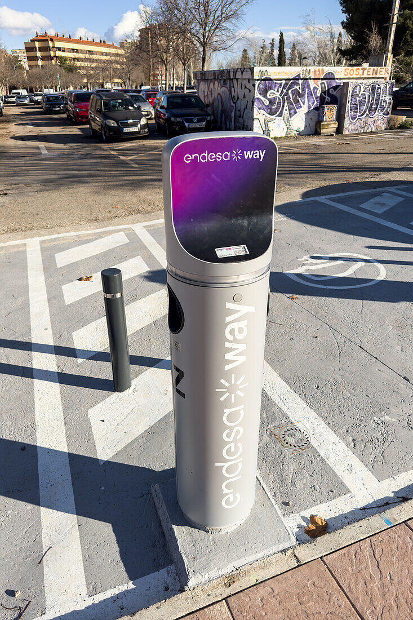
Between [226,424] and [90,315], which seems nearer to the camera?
[226,424]

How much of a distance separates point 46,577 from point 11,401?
1740mm

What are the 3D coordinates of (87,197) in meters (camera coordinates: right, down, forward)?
(-2.86, -2.69, 10.26)

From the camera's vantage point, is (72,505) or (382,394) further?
(382,394)

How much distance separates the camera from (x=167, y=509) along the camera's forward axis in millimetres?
2650

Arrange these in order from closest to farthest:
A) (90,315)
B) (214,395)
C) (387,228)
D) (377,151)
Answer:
(214,395) → (90,315) → (387,228) → (377,151)

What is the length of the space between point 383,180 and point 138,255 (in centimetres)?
742

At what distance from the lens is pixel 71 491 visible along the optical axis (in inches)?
115

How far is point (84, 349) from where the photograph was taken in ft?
14.7

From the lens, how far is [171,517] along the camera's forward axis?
260cm

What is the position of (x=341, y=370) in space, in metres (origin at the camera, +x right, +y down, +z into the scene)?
(1.28, 0.57, 4.06)

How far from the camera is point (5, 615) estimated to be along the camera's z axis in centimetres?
224

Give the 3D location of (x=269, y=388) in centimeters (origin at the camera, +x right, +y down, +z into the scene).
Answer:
(57, 71, 385)

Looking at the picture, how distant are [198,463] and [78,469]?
1.25 meters

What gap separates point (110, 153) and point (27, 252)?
1092 cm

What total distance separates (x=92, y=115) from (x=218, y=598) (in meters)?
21.1

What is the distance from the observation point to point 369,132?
20.4 meters

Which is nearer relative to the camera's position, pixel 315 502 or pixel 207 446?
pixel 207 446

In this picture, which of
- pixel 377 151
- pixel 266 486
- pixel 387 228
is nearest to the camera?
pixel 266 486

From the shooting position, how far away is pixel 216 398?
80.7 inches

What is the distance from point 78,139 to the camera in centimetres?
2030

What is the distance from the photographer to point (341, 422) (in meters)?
3.47

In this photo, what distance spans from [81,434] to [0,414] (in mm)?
794
